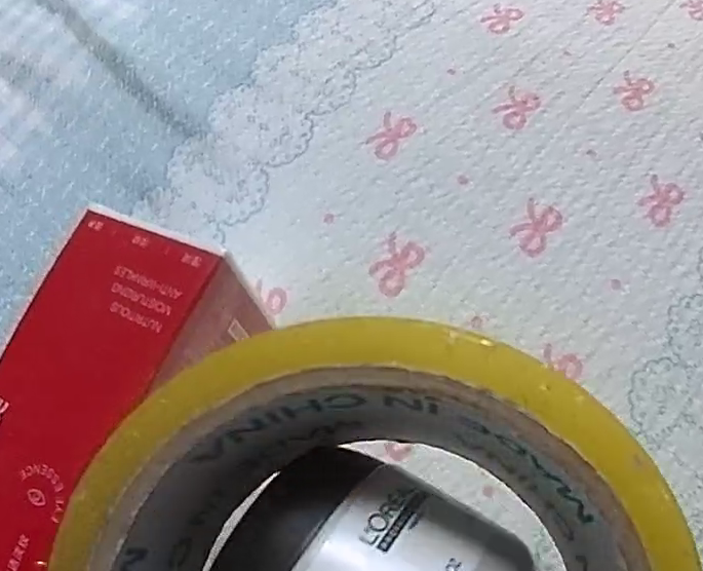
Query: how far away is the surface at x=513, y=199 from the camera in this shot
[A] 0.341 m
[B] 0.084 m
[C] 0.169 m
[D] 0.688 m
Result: C
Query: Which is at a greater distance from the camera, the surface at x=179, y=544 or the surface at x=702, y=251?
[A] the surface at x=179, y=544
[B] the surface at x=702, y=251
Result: B
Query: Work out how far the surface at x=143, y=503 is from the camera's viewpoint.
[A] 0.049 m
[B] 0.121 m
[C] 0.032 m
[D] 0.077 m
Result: D
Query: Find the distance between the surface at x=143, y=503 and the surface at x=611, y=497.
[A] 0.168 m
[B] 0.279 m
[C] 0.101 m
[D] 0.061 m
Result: D
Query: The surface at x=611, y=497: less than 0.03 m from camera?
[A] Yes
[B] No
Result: B
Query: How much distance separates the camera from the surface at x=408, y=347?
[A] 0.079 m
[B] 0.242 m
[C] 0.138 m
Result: A
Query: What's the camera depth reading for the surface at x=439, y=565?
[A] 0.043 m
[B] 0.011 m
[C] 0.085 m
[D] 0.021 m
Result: C
